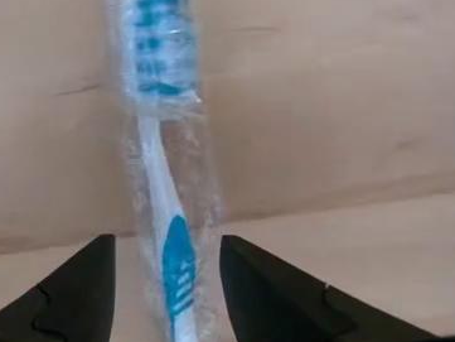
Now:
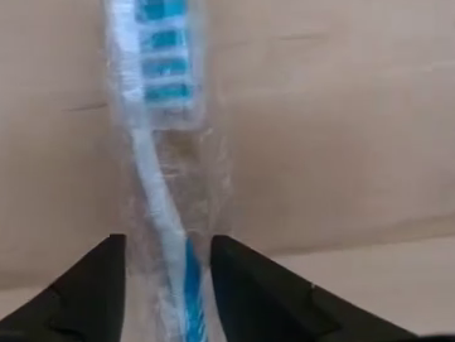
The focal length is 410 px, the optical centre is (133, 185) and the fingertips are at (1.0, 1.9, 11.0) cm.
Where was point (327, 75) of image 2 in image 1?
[279, 60]
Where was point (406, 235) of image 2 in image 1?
[352, 201]
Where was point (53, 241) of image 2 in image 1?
[53, 210]
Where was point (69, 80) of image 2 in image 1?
[64, 69]
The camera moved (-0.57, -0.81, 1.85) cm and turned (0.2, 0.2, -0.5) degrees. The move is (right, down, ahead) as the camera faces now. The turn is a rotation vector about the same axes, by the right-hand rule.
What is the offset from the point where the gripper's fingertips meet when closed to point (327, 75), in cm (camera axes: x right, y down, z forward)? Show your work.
Match in image 1: (279, 60)
Lens distortion: small
Without the rotation = (279, 60) rotated by (-0.2, -0.2, 0.5) degrees = (278, 63)
Disparity in x = 278 - 327 = -49 px
Pixels from centre = 278 - 133 = 145 px
Depth = (focal length × move right - pixels from centre × move ahead) / disparity = (410 × (-0.57) - 145 × 1.85) / (-49) = (-233.7 - 268.25) / (-49) = -501.95 / (-49) = 10.2 cm
Right of the camera = (x - centre x) × depth / focal length = (327 - 133) × 10.2 / 410 = 4.8 cm
Down from the camera = (y - centre y) × depth / focal length = (75 - 185) × 10.2 / 410 = -2.7 cm
Offset = (right, down, depth) - fingertips = (4.8, -2.7, 10.2) - (1.0, 1.9, 11.0) = (3.8, -4.6, -0.8) cm
Would the fingertips close on that exact spot? no
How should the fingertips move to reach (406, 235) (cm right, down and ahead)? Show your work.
Match in image 1: (352, 201)
Lens distortion: small
Without the rotation = (352, 201) rotated by (-0.2, -0.2, 0.5) degrees = (350, 204)
Disparity in x = 350 - 406 = -56 px
Pixels from centre = 350 - 133 = 217 px
Depth = (focal length × move right - pixels from centre × move ahead) / disparity = (410 × (-0.57) - 217 × 1.85) / (-56) = (-233.7 - 401.45) / (-56) = -635.15 / (-56) = 11.3 cm
Right of the camera = (x - centre x) × depth / focal length = (406 - 133) × 11.3 / 410 = 7.5 cm
Down from the camera = (y - centre y) × depth / focal length = (235 - 185) × 11.3 / 410 = 1.4 cm
Offset = (right, down, depth) - fingertips = (7.5, 1.4, 11.3) - (1.0, 1.9, 11.0) = (6.5, -0.5, 0.3) cm
Would the fingertips close on that exact spot? no
